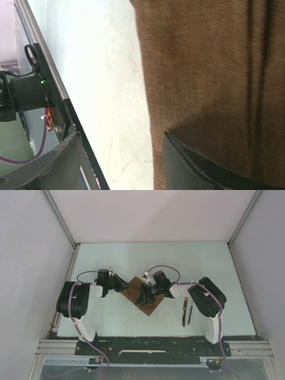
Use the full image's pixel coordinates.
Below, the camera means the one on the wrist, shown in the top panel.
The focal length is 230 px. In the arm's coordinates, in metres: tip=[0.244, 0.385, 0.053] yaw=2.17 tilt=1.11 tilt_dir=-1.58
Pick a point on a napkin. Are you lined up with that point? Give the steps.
Napkin: at (240, 63)
Where the gripper would land if lowered straight down: (149, 128)
Error right in the picture ~ 0.054 m
Error up in the picture ~ 0.052 m
Picture right, in the arm's axes = (cos(yaw), sin(yaw)) = (cos(2.17), sin(2.17)) = (-0.564, 0.826)
Picture up, in the arm's axes = (-sin(yaw), cos(yaw)) = (-0.826, -0.564)
Move = error right * picture right + error up * picture up = 0.054 * (-0.564, 0.826) + 0.052 * (-0.826, -0.564) = (-0.073, 0.015) m
Target = tip + move = (0.244, 0.385) + (-0.073, 0.015) = (0.171, 0.400) m
Distance to move = sqrt((-0.073)**2 + 0.015**2) = 0.075 m
Lined up (within 0.02 m)? 0.075 >= 0.02, so no
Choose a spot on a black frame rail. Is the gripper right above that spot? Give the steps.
Black frame rail: at (57, 100)
Where the gripper would land if lowered straight down: (149, 128)
Error right in the picture ~ -0.264 m
Error up in the picture ~ -0.051 m, ignoring height (the point only appears above the landing spot because of the viewpoint)
Picture right, in the arm's axes = (cos(yaw), sin(yaw)) = (cos(2.17), sin(2.17)) = (-0.564, 0.826)
Picture up, in the arm's axes = (-sin(yaw), cos(yaw)) = (-0.826, -0.564)
Move = error right * picture right + error up * picture up = -0.264 * (-0.564, 0.826) + (-0.051) * (-0.826, -0.564) = (0.191, -0.189) m
Target = tip + move = (0.244, 0.385) + (0.191, -0.189) = (0.435, 0.196) m
Distance to move = sqrt(0.191**2 + (-0.189)**2) = 0.269 m
Lined up (within 0.02 m)? 0.269 >= 0.02, so no
